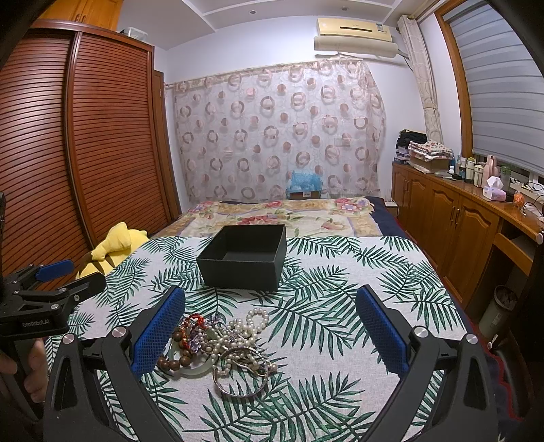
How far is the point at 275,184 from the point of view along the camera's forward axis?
225.5cm

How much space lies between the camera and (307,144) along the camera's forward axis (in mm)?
2050

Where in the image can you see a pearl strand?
(252, 319)

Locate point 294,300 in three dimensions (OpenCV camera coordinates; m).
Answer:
(0.035, 0.105, 0.295)

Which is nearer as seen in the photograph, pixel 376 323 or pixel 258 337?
pixel 376 323

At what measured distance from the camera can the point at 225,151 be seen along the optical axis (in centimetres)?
216.4

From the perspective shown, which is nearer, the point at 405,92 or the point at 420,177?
the point at 420,177

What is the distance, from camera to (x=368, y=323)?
8.8cm

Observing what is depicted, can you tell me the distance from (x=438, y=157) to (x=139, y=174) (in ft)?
7.194

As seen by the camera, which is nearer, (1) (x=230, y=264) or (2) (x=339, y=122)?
(1) (x=230, y=264)

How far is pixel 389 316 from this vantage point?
7.4cm

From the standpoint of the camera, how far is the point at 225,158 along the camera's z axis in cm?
219.9

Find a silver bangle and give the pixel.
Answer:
(238,381)

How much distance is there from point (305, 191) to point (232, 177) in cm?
83.3

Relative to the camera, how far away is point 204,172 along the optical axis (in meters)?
2.293

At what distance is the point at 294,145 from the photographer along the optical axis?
2068 millimetres

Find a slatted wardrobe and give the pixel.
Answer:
[67, 153]

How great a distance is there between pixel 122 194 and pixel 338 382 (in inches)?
50.90

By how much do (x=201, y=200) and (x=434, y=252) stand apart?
8.134 feet

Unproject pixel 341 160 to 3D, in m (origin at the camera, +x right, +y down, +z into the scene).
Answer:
(0.742, -0.720, 2.038)
